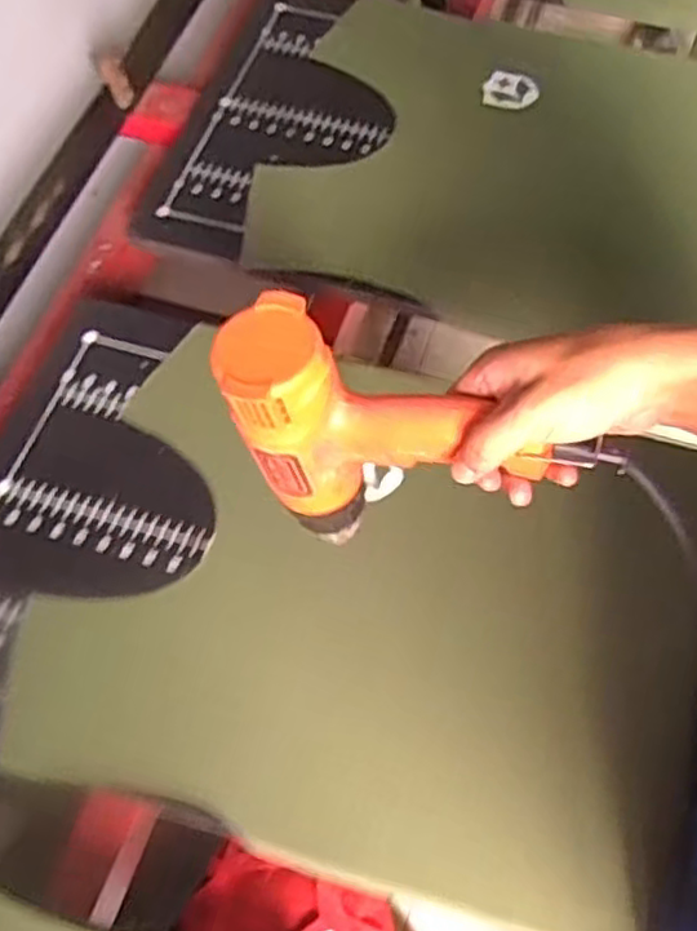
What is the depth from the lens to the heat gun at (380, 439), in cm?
49.8
